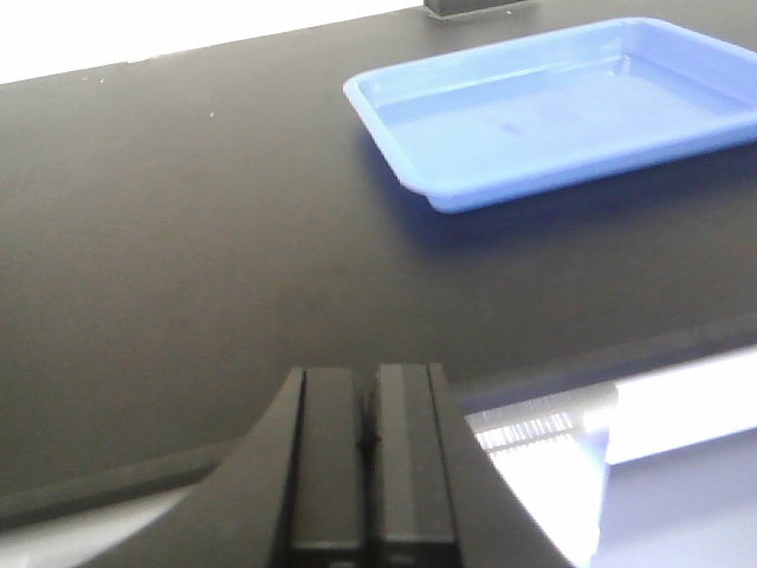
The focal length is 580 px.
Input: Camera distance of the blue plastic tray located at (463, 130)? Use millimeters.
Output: 504 millimeters
